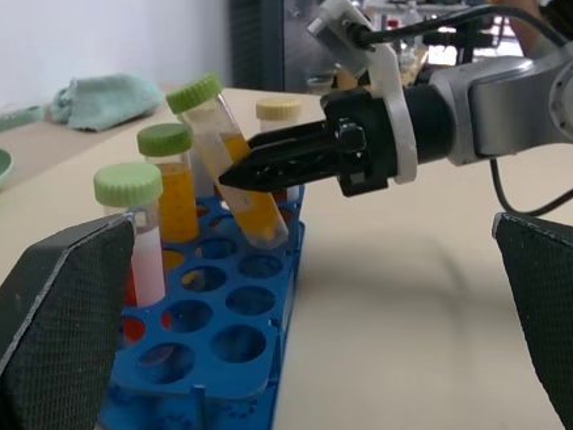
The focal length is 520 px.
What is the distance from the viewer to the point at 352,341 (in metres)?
0.327

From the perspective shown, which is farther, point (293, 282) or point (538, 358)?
point (293, 282)

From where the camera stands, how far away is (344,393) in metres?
0.289

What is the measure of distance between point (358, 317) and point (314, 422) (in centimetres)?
9.2

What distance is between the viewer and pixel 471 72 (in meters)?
0.305

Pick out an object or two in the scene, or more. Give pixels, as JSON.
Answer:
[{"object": "cluttered workbench", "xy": [438, 1]}]

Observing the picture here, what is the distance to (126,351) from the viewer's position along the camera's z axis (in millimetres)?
254

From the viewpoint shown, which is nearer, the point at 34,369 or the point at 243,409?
the point at 34,369

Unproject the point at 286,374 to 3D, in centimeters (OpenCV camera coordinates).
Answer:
(0.0, 9.2, 30.3)

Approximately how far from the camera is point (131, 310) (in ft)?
0.926

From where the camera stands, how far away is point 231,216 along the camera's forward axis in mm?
387

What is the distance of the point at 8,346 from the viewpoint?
5.9 centimetres

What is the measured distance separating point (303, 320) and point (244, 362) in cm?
10.3

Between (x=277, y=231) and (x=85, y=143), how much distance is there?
443mm

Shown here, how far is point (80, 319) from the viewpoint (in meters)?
0.076

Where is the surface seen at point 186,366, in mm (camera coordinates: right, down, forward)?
(-49, 74, 256)

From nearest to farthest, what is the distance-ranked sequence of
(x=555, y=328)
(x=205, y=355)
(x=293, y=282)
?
(x=555, y=328), (x=205, y=355), (x=293, y=282)

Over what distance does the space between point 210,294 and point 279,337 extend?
0.049 meters
